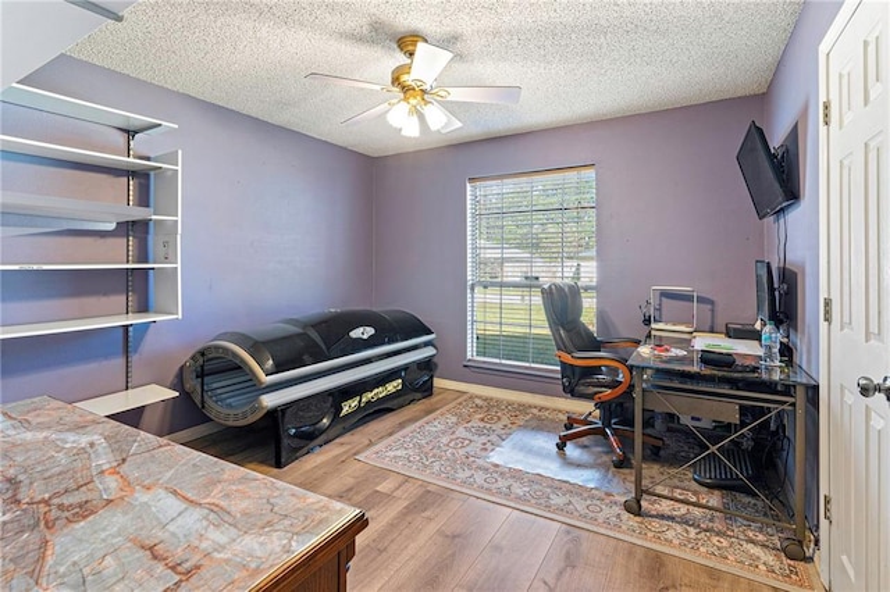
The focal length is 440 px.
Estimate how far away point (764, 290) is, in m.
2.303
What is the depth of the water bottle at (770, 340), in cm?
225.0
